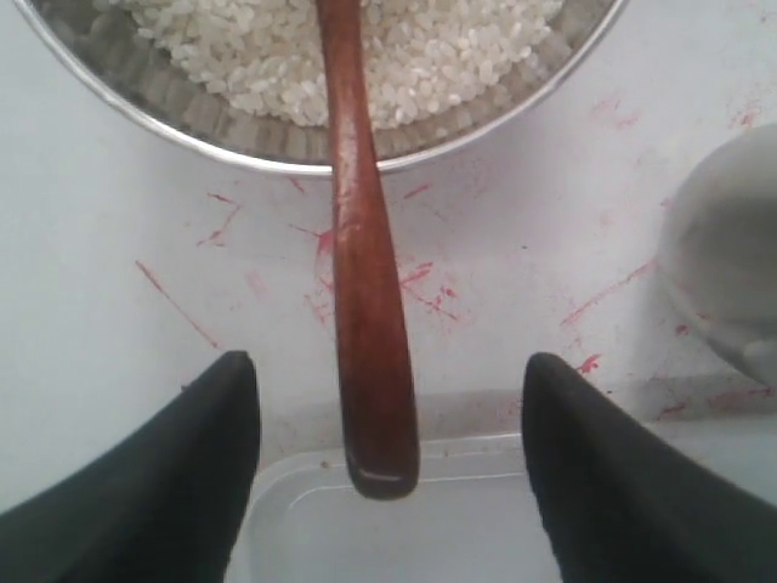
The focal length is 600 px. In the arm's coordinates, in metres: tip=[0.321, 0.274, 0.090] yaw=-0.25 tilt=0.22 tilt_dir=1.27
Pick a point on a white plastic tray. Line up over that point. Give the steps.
White plastic tray: pixel (366, 535)
Where the gripper would land: (384, 423)
Error right in the image ≈ -0.003 m
Error up in the image ≈ -0.074 m
Image right, in the arm's axes = (cos(yaw), sin(yaw)) = (cos(-0.25), sin(-0.25)) = (0.969, -0.247)
Image up, in the arm's axes = (-sin(yaw), cos(yaw)) = (0.247, 0.969)
Move = error right × image right + error up × image up = -0.003 × (0.969, -0.247) + (-0.074) × (0.247, 0.969) = (-0.021, -0.071) m
Target = tip + move = (0.321, 0.274) + (-0.021, -0.071) = (0.300, 0.203) m
Length of the move = √((-0.021)² + (-0.071)²) = 0.074 m
Already lined up (within 0.02 m)? 0.074 ≥ 0.02, so no
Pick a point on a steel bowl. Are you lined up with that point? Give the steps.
Steel bowl: pixel (147, 91)
Where the gripper would land: (384, 423)
Error right in the image ≈ -0.052 m
Error up in the image ≈ 0.065 m
Image right, in the arm's axes = (cos(yaw), sin(yaw)) = (cos(-0.25), sin(-0.25)) = (0.969, -0.247)
Image up, in the arm's axes = (-sin(yaw), cos(yaw)) = (0.247, 0.969)
Move = error right × image right + error up × image up = -0.052 × (0.969, -0.247) + 0.065 × (0.247, 0.969) = (-0.034, 0.076) m
Target = tip + move = (0.321, 0.274) + (-0.034, 0.076) = (0.287, 0.350) m
Length of the move = √((-0.034)² + 0.076²) = 0.083 m
Lined up (within 0.02 m)? 0.083 ≥ 0.02, so no
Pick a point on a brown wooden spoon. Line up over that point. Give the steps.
Brown wooden spoon: pixel (366, 279)
Where the gripper would land: (384, 423)
Error right in the image ≈ -0.004 m
Error up in the image ≈ 0.029 m
Image right, in the arm's axes = (cos(yaw), sin(yaw)) = (cos(-0.25), sin(-0.25)) = (0.969, -0.247)
Image up, in the arm's axes = (-sin(yaw), cos(yaw)) = (0.247, 0.969)
Move = error right × image right + error up × image up = -0.004 × (0.969, -0.247) + 0.029 × (0.247, 0.969) = (0.003, 0.029) m
Target = tip + move = (0.321, 0.274) + (0.003, 0.029) = (0.324, 0.303) m
Length of the move = √(0.003² + 0.029²) = 0.029 m
Already lined up (within 0.02 m)? 0.029 ≥ 0.02, so no
